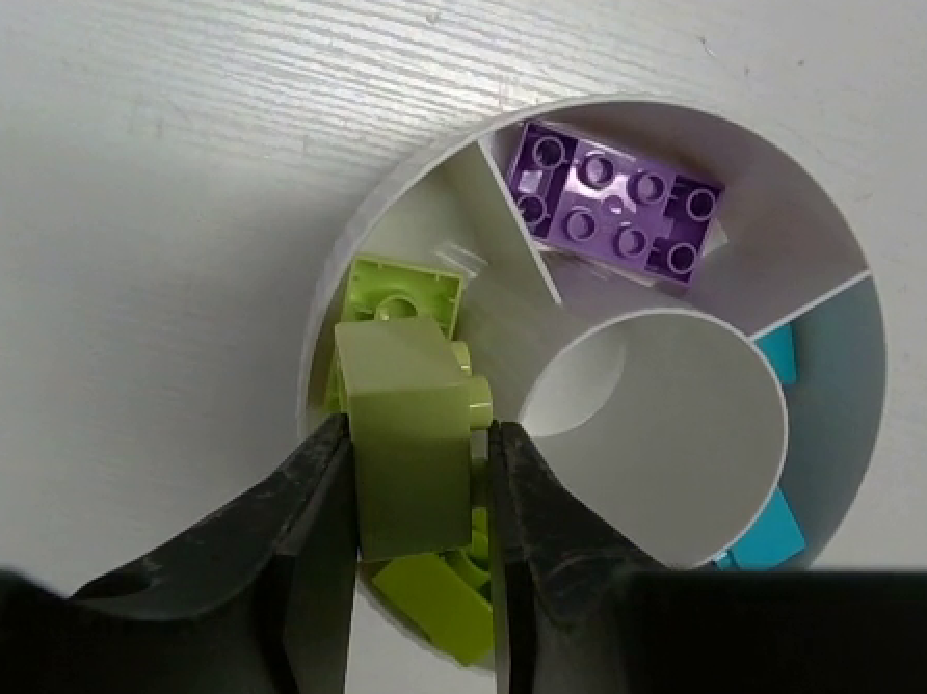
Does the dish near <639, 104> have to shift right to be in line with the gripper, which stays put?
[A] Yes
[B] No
B
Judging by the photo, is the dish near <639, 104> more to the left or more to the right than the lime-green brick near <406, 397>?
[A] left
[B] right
B
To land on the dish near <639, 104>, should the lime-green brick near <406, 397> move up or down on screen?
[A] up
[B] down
A
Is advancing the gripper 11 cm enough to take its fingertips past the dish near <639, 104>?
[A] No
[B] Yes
B
